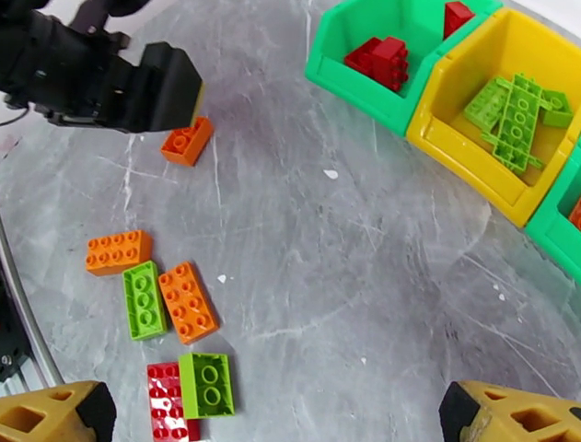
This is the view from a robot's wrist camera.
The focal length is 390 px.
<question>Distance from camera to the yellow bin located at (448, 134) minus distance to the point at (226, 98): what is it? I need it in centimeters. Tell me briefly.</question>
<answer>Close to -13.1 centimeters.</answer>
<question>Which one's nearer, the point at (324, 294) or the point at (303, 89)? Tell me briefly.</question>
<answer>It's the point at (324, 294).</answer>
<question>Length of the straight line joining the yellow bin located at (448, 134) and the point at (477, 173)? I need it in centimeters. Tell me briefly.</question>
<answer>Somewhere around 3.7 centimeters.</answer>
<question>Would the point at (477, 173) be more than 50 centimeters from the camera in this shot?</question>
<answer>Nope.</answer>
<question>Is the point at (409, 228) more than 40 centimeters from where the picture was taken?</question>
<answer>Nope.</answer>
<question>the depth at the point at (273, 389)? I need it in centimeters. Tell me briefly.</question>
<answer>The point at (273, 389) sits about 26.4 centimeters away.</answer>
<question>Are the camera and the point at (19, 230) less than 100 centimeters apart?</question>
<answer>Yep.</answer>
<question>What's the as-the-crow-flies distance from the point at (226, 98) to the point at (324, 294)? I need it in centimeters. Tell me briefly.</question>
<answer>Straight line: 24.0 centimeters.</answer>
